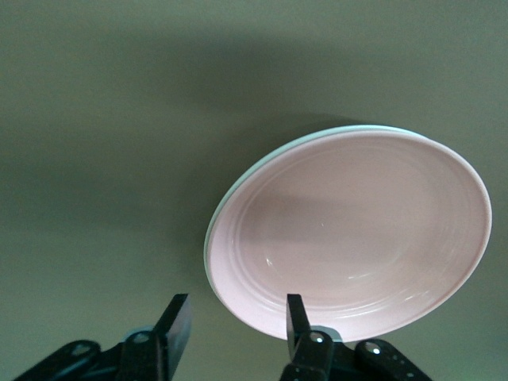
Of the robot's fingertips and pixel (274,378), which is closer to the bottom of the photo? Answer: Pixel (274,378)
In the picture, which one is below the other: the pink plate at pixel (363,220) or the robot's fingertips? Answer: The robot's fingertips
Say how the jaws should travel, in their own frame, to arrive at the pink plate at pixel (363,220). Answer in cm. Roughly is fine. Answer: right 9, up 4, forward 7
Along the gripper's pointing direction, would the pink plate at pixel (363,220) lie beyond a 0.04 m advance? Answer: Yes
